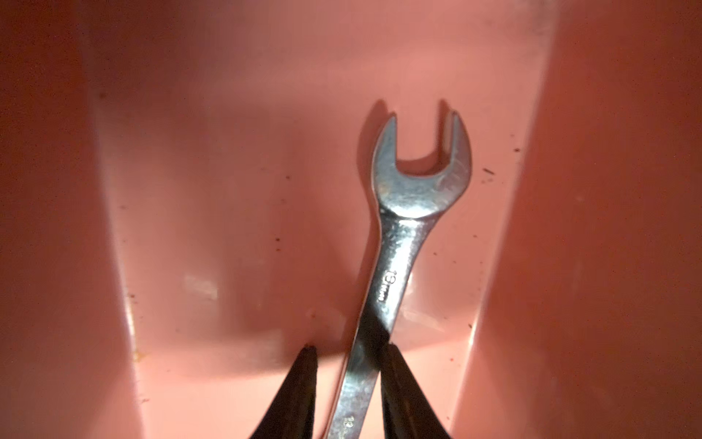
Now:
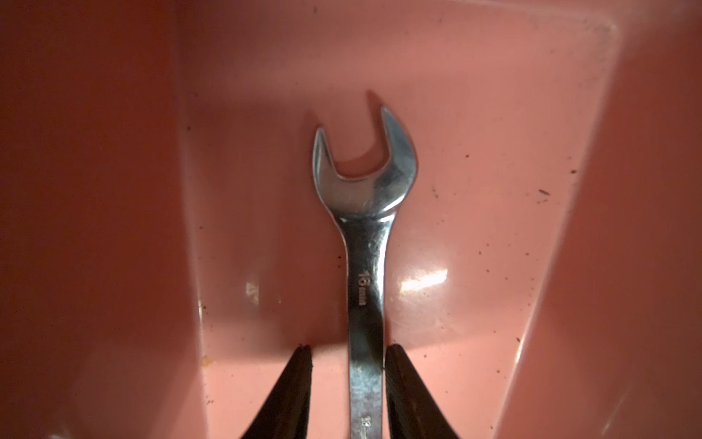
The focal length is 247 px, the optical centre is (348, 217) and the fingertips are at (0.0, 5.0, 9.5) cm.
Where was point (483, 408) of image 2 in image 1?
[439, 398]
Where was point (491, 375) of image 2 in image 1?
[446, 363]
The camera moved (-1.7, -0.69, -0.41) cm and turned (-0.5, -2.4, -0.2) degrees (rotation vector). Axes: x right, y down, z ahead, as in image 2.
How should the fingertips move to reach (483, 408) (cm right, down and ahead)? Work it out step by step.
In image 1: (439, 398)
Lens distortion: small
Without the rotation = (439, 398) rotated by (0.5, 2.4, 0.2) degrees = (450, 398)
Shift in x = 450 − 483 = -33 px
Pixels from centre = 450 − 348 = 102 px
Depth = (focal length × move right − pixels from centre × move ahead) / shift = (247 × (-1.7) − 102 × (-0.41)) / (-33) = (-419.9 − (-41.82)) / (-33) = -378.08 / (-33) = 11.5 cm
Right of the camera ≈ 6.3 cm
Down from the camera ≈ 8.4 cm
From the fingertips = (right, down, depth) − fingertips = (6.3, 8.4, 11.5) − (0.0, 5.0, 9.5) = (6.3, 3.4, 2.0) cm
Between the fingers? no
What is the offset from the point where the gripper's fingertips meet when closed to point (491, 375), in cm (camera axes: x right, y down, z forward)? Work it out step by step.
In image 1: (446, 363)
Lens distortion: small
Without the rotation = (446, 363) rotated by (0.5, 2.4, 0.2) degrees = (457, 363)
Shift in x = 457 − 491 = -34 px
Pixels from centre = 457 − 348 = 109 px
Depth = (focal length × move right − pixels from centre × move ahead) / shift = (247 × (-1.7) − 109 × (-0.41)) / (-34) = (-419.9 − (-44.69)) / (-34) = -375.21 / (-34) = 11.0 cm
Right of the camera ≈ 6.4 cm
Down from the camera ≈ 6.6 cm
From the fingertips = (right, down, depth) − fingertips = (6.4, 6.6, 11.0) − (0.0, 5.0, 9.5) = (6.4, 1.6, 1.5) cm
Between the fingers? no
